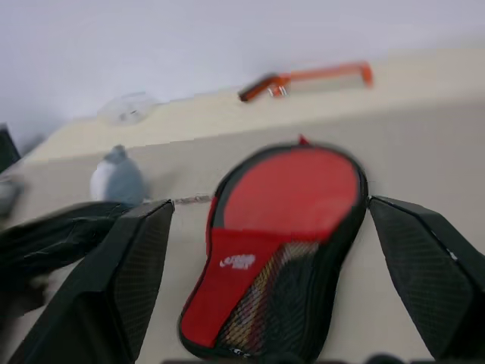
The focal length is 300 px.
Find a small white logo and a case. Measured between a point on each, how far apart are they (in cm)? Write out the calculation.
Small white logo: at (237, 262), depth ≈ 27.5 cm
Case: at (284, 227), depth ≈ 29.2 cm
Gap across the image ≈ 5.4 cm
Depth gap = 29.2 − 27.5 = 1.7 cm
Distance = √(gap across the image² + depth gap²) = √(5.4² + 1.7²) = 5.7 cm
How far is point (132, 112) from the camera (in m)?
0.70
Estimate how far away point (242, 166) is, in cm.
38.8
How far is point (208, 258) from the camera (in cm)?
29.3
